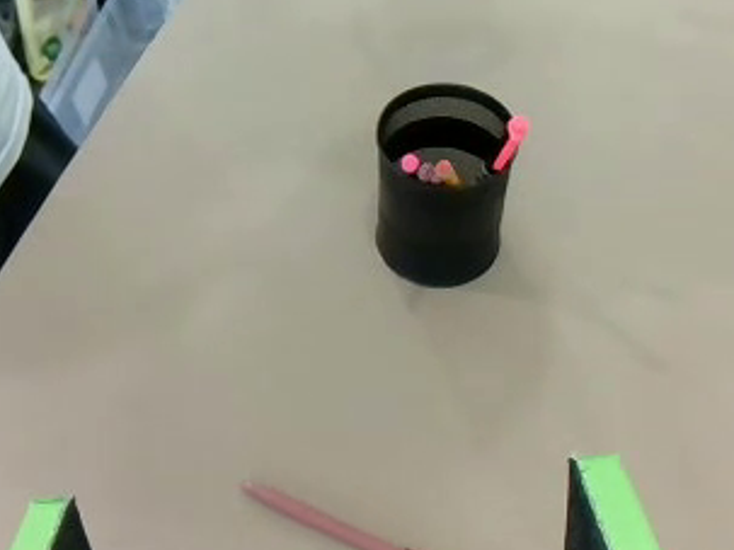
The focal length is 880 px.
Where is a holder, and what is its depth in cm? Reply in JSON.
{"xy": [442, 195], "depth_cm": 48.2}
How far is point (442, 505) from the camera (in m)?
0.473
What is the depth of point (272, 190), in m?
0.611
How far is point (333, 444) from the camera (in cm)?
49.8
